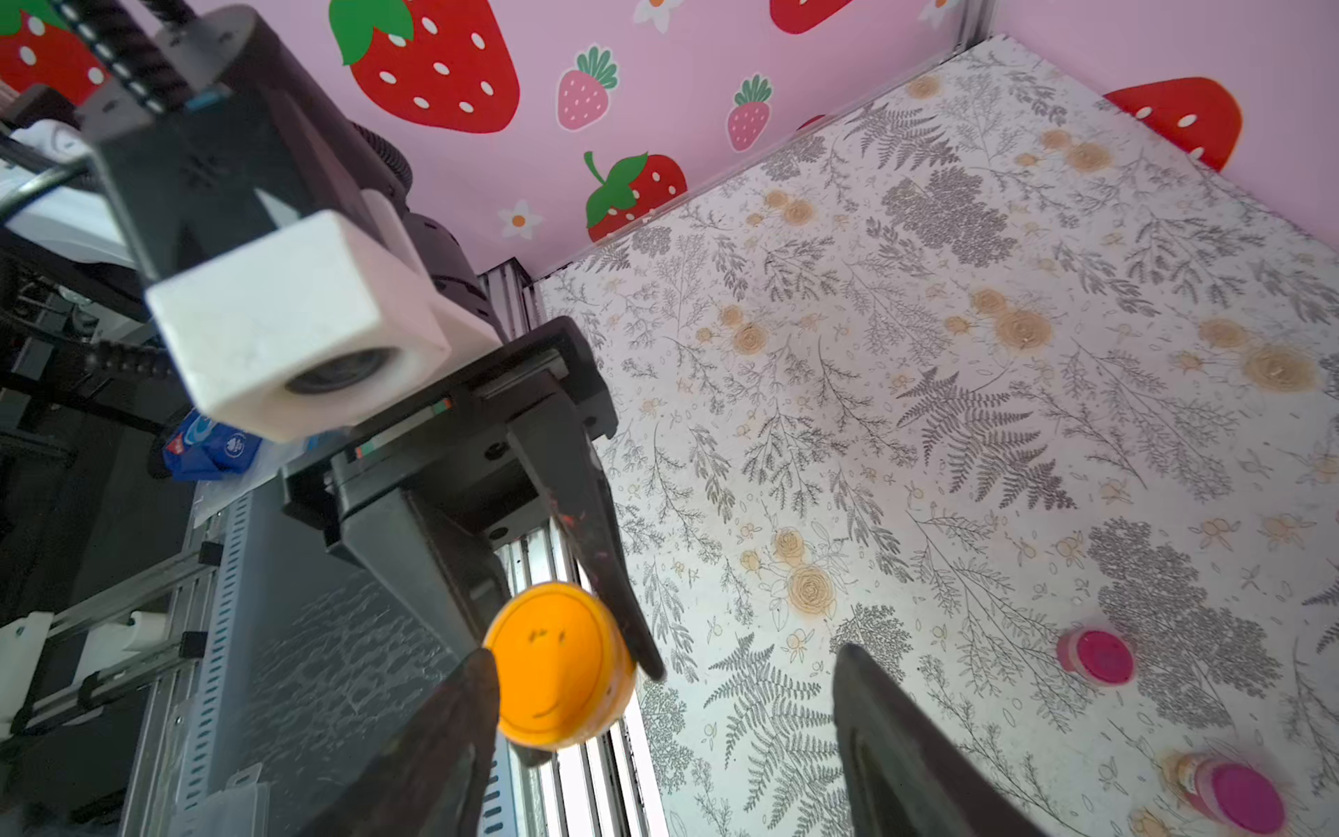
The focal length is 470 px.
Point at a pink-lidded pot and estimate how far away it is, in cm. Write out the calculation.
Location: (1095, 652)
Edge pixels: (1085, 679), (1109, 632)
Span in the image = √((1109 − 1085)² + (679 − 632)²) = 53 px
True span ≈ 3.4 cm
Distance = focal length × true span ÷ span in the image = 470 × 3.4 ÷ 53 = 30.2 cm
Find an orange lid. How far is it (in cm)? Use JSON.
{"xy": [555, 643], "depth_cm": 10.7}
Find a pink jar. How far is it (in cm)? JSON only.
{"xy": [1215, 782], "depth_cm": 30.1}
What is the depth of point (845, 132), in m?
0.63
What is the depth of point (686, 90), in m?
0.62
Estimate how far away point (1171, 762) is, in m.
0.31
